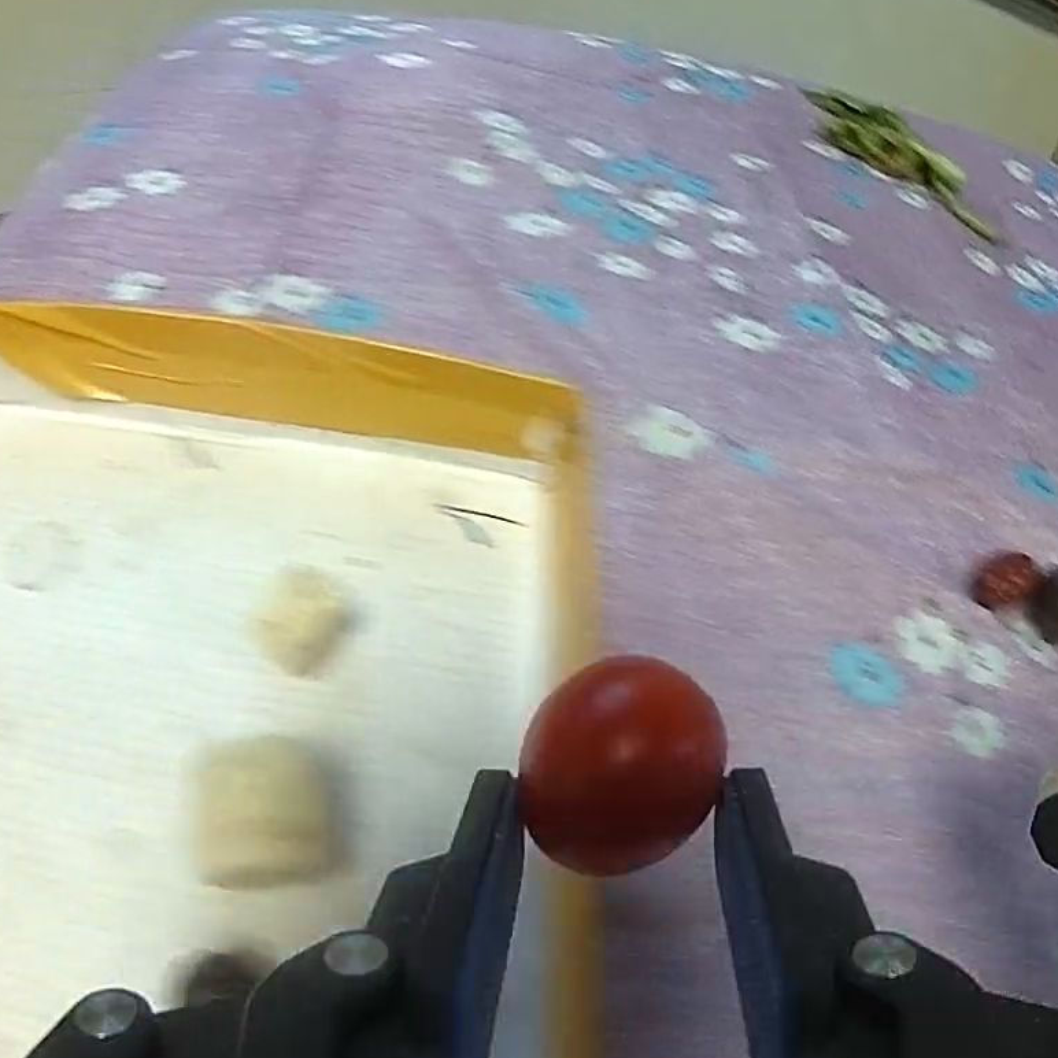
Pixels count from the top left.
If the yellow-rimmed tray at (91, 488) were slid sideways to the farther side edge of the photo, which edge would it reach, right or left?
Right.

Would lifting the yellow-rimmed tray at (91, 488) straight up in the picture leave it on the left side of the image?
Yes.

